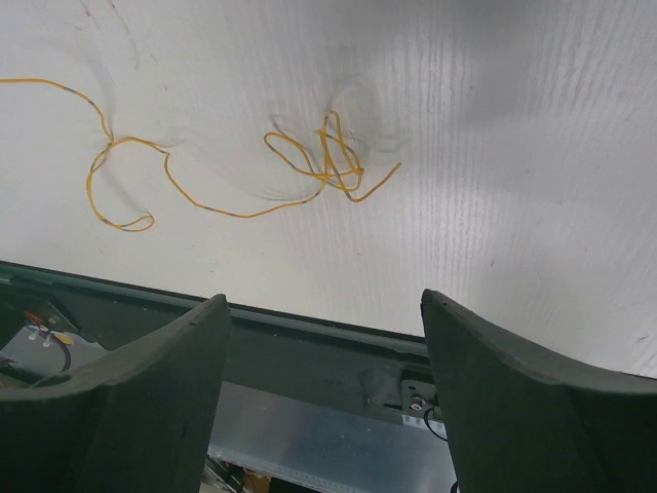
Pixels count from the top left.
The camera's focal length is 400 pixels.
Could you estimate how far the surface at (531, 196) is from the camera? 19.2 cm from the camera.
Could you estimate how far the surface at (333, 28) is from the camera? 16.4 cm from the camera.
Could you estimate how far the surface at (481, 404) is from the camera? 9.3 cm from the camera.
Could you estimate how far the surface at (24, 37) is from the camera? 21.4 cm from the camera.
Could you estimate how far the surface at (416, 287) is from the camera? 26.4 cm from the camera.
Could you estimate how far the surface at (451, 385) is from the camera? 11.7 cm from the camera.
